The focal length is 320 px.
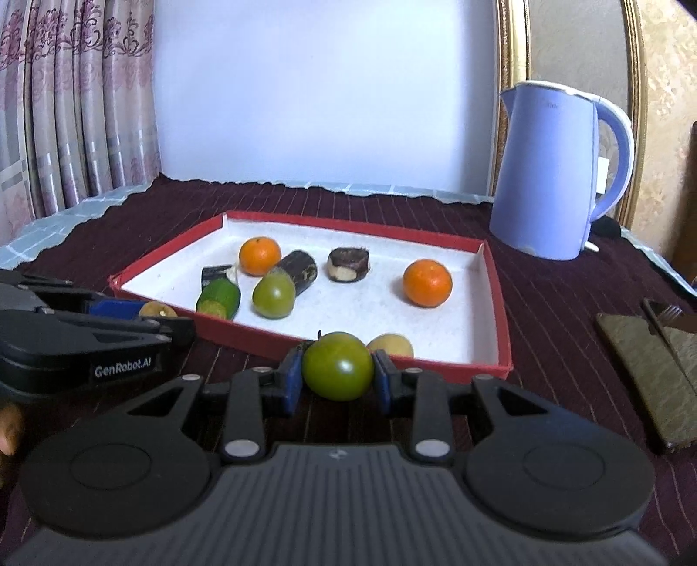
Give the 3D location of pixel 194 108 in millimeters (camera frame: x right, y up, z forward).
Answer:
(-527, 620, 983)

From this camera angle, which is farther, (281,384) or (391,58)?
(391,58)

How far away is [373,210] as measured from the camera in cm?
51.2

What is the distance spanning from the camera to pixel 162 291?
0.293 meters

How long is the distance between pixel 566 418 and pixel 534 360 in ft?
0.591

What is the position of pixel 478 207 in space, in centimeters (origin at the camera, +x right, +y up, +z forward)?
(25.0, 12.7, 53.5)

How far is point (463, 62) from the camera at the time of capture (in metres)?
0.665

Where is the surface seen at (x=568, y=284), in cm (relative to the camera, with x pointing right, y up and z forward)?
(26.4, -0.7, 30.4)

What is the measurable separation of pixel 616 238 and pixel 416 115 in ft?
1.935

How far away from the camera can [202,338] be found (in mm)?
228

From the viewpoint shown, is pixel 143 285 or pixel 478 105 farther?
pixel 478 105

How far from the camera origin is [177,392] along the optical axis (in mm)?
78

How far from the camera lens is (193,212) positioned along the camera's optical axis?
51.5 centimetres

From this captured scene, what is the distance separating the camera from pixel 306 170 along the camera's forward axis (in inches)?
38.06

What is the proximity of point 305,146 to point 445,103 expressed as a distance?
17.15 inches

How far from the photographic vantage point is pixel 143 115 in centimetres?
103.1

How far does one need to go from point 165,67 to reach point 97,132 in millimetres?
374

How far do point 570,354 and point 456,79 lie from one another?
77.0cm

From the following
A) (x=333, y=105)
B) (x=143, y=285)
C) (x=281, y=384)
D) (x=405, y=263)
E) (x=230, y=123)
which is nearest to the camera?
(x=281, y=384)

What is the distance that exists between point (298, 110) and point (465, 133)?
0.491 meters

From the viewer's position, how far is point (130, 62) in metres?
0.882

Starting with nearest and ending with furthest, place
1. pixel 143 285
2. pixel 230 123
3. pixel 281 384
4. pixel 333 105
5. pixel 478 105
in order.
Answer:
pixel 281 384
pixel 143 285
pixel 478 105
pixel 333 105
pixel 230 123
